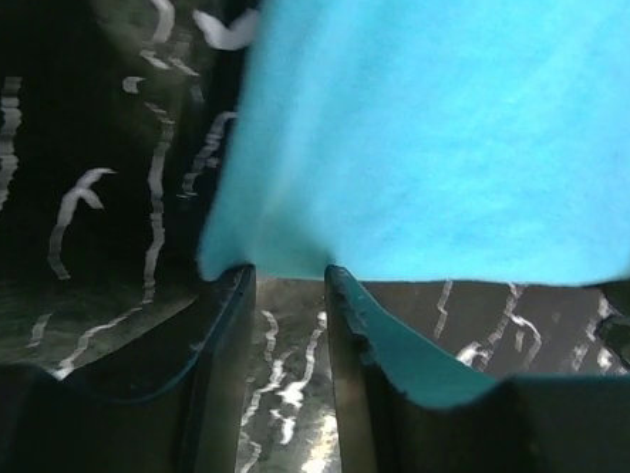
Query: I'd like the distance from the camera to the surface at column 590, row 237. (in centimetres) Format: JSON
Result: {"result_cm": 21.0}
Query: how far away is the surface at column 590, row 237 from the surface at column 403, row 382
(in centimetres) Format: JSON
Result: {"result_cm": 16.6}
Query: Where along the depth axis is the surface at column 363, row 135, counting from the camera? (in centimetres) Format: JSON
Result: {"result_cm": 14.1}
